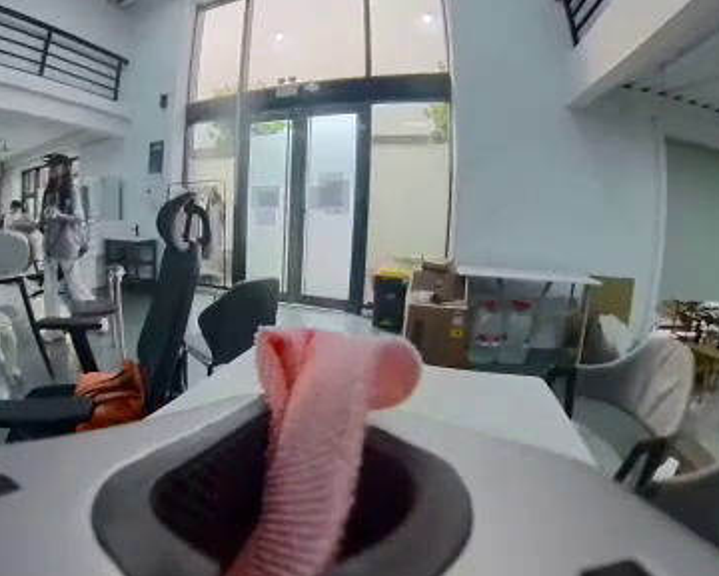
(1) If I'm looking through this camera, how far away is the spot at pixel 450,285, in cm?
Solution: 275.7 centimeters, roughly.
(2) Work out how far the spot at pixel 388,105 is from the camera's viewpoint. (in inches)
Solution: Somewhere near 121.7 inches.
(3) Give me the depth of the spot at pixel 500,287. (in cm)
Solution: About 271.0 centimeters.
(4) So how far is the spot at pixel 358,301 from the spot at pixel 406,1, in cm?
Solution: Estimated: 369.8 centimeters.
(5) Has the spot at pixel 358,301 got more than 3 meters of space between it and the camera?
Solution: yes
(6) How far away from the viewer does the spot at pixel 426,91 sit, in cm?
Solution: The depth is 295.4 centimeters.
